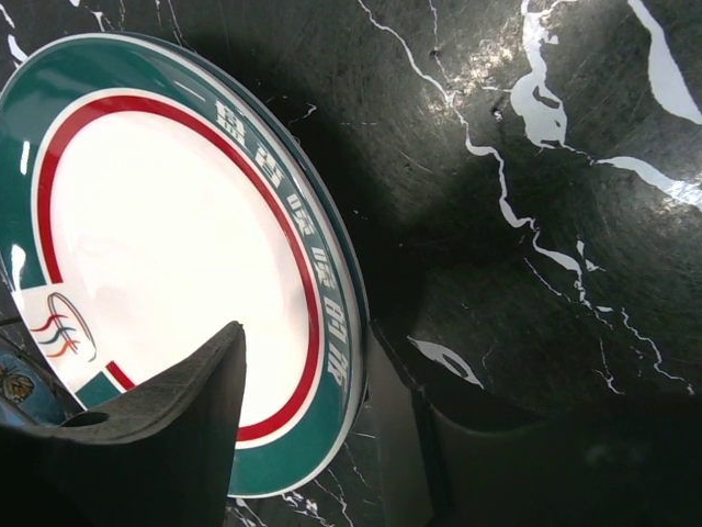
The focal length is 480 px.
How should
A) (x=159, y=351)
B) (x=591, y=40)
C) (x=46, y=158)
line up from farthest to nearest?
(x=159, y=351)
(x=46, y=158)
(x=591, y=40)

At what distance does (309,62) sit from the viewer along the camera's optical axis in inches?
6.08

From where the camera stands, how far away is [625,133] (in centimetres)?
12.7

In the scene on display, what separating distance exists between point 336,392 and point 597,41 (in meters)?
0.121

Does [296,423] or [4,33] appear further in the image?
[4,33]

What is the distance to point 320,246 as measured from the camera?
0.135 meters

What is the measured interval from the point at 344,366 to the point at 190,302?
0.278 feet

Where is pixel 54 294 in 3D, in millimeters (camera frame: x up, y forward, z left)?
(-16, 226, 149)

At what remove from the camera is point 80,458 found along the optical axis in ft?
0.137

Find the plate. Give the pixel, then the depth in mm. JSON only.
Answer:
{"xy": [165, 220], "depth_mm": 185}

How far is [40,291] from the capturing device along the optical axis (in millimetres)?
225

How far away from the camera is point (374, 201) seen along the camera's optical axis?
0.163m

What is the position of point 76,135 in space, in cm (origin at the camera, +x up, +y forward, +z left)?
(5.1, 18.1, 11.0)

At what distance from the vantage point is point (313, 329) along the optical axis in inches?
6.36

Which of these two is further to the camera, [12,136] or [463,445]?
[12,136]

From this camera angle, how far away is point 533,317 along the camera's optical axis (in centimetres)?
15.5
